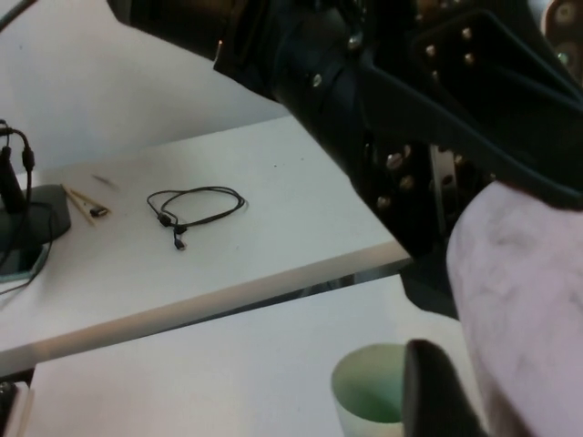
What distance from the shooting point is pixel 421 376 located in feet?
0.316

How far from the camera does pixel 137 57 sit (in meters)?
1.140

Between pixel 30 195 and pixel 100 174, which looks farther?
pixel 100 174

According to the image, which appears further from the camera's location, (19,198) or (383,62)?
(19,198)

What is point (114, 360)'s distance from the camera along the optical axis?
1.901 ft

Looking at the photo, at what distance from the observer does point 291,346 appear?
1.844ft

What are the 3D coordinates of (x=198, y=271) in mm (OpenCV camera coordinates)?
(-121, 55, 727)

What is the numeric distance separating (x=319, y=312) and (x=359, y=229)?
0.657 ft

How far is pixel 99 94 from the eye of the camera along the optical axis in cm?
114.6

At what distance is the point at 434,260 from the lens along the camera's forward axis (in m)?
0.209

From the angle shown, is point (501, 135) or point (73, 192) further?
point (73, 192)

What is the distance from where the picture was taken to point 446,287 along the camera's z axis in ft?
0.663

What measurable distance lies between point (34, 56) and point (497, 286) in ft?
3.747

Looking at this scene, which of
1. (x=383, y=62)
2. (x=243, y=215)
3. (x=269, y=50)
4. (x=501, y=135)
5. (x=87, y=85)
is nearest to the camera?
(x=501, y=135)

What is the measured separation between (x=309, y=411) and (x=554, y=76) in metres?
0.390

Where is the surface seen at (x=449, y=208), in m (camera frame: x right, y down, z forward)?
(0.064, -0.009, 0.221)

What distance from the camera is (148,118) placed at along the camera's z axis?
1201 mm

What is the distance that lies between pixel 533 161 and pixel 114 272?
2.248 feet

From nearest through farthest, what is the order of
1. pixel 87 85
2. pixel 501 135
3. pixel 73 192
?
1. pixel 501 135
2. pixel 73 192
3. pixel 87 85

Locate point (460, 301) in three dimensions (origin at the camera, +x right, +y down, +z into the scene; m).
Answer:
(0.047, 0.020, 0.154)

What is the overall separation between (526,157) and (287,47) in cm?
13.5

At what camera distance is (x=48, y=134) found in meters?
1.156

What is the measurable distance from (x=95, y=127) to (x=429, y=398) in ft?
3.920
